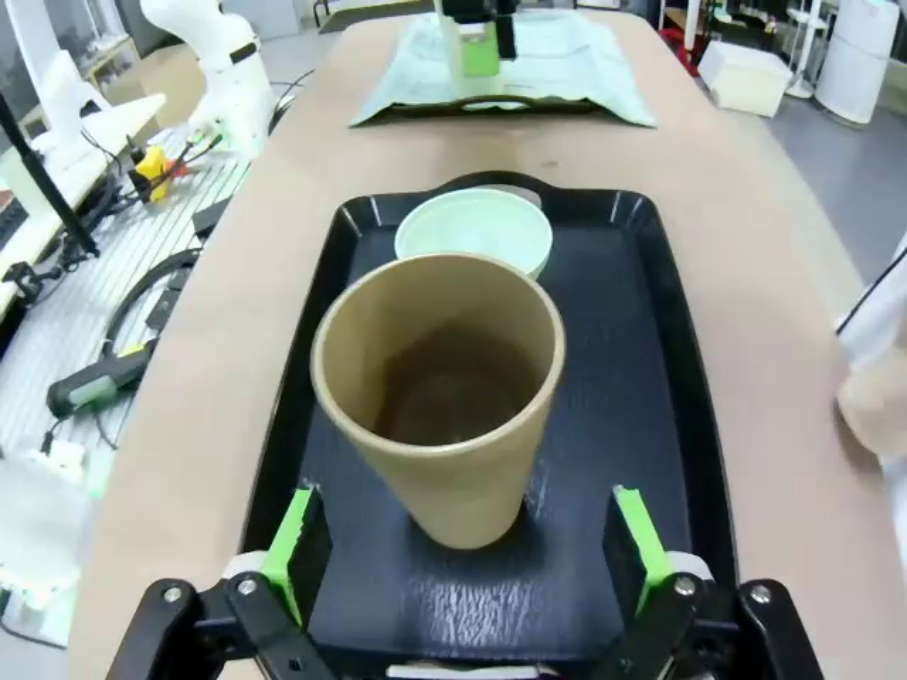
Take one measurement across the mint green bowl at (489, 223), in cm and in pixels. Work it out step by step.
Actual size ≈ 11.2 cm
Edge pixels: (405, 218), (551, 239)
Size in pixels = √((551 − 405)² + (239 − 218)²) = 148 px
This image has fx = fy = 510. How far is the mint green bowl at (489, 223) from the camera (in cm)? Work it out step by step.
Distance = focal length × actual size / size in pixels = 510 × 11.2 / 148 = 38.6 cm
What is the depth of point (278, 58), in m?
3.048
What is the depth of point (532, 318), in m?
0.194
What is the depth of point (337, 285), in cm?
41.9
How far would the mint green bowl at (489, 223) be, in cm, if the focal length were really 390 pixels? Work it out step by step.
Distance = focal length × actual size / size in pixels = 390 × 11.2 / 148 = 29.5 cm
